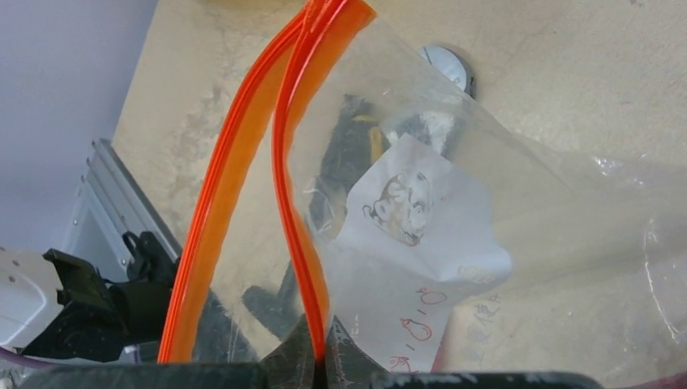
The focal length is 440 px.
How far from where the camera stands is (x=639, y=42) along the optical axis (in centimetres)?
23.1

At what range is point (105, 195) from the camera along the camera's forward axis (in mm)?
587

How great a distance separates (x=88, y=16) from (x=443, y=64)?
46.3 centimetres

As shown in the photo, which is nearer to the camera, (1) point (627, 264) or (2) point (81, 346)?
(1) point (627, 264)

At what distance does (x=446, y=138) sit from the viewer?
0.895 ft

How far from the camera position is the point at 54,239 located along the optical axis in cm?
65.4

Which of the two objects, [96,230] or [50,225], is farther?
[50,225]

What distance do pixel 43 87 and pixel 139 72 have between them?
11.7 cm

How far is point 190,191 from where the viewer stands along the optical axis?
469mm

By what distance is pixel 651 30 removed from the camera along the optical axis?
0.748ft

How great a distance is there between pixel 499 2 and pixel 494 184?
0.376ft

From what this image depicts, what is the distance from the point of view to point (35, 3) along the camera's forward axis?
478mm

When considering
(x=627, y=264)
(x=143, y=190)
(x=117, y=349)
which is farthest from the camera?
(x=143, y=190)

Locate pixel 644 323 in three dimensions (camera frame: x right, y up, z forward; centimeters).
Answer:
(14.6, -6.3, 21.2)

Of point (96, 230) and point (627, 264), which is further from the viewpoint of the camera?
point (96, 230)

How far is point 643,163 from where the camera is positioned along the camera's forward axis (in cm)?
22.6

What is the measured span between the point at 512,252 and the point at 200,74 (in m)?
0.371

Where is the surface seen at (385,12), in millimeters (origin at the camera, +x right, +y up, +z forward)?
(30, 134, 327)

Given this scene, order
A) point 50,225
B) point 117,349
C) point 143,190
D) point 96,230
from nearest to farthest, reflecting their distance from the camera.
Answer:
point 117,349, point 143,190, point 96,230, point 50,225

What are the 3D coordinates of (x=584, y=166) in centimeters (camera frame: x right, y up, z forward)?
(13.1, 1.5, 24.2)

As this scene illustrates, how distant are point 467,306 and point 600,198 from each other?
98mm

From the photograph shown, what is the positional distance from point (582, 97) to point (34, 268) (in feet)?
1.330

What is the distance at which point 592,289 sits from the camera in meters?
0.228
